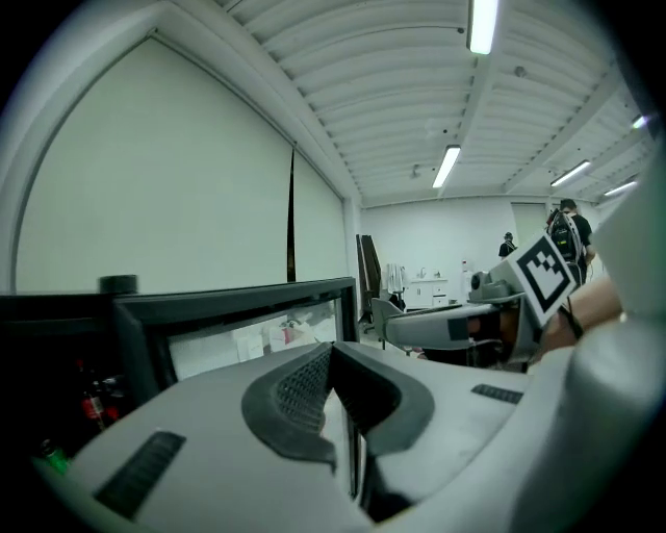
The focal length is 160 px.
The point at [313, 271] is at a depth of 193.7 cm.
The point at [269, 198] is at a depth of 128.0 cm.
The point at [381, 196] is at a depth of 384.2 cm.
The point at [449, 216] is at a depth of 330.4 cm.
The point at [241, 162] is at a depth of 97.8 cm.
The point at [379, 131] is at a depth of 177.8 cm.
